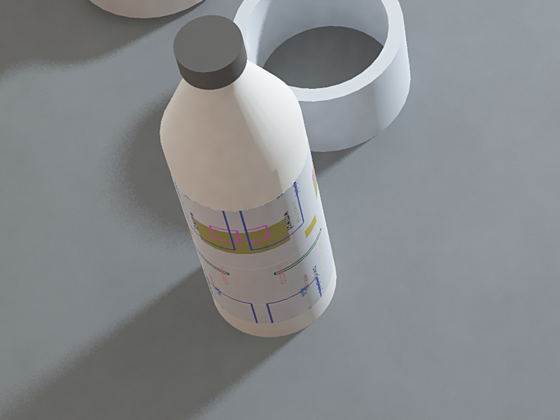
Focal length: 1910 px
What's the camera's distance to the spot at 330,234? No need to be exact.
39 inches.
What's the depth of the spot at 38,33 in this frame? No need to be exact.
43 inches.
closest to cam between the bottle @ 246,184 and the spot at 337,135?
The bottle @ 246,184.
I'm checking: the spot at 229,44 further than 50 inches from the camera?
No.
